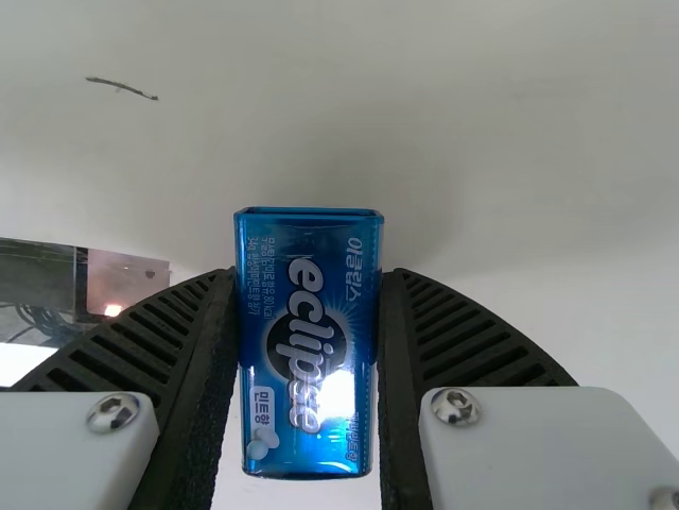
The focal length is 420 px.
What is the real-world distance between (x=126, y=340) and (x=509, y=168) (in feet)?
0.420

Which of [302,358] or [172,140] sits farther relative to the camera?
[172,140]

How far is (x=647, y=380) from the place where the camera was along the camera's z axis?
0.162m

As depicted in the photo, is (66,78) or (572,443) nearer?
(572,443)

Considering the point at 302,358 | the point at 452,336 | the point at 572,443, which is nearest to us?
the point at 572,443

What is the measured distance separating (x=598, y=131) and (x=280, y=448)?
146 millimetres

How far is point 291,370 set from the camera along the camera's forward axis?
109mm

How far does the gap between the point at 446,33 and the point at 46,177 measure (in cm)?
14.2

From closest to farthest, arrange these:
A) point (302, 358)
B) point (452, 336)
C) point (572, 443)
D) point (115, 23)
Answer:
point (572, 443)
point (452, 336)
point (302, 358)
point (115, 23)

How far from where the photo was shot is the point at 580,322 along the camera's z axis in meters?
0.156

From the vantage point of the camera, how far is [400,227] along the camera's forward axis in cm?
14.7

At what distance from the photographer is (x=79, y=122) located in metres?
0.137

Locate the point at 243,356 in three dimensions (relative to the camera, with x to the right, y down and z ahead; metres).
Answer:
(-0.026, 0.027, 0.110)

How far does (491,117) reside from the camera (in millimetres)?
141

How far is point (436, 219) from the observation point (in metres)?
0.147

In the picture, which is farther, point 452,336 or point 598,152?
point 598,152

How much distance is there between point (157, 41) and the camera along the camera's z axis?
0.133m

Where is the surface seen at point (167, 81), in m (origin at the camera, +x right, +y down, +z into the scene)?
(-0.057, -0.057, 0.136)

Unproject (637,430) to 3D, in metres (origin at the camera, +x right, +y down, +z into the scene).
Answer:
(0.042, 0.025, 0.058)

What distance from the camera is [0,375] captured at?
15.2 cm

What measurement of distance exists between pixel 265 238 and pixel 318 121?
5.5 cm

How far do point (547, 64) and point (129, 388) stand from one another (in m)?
0.153

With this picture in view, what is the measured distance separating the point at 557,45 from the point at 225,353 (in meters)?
0.142
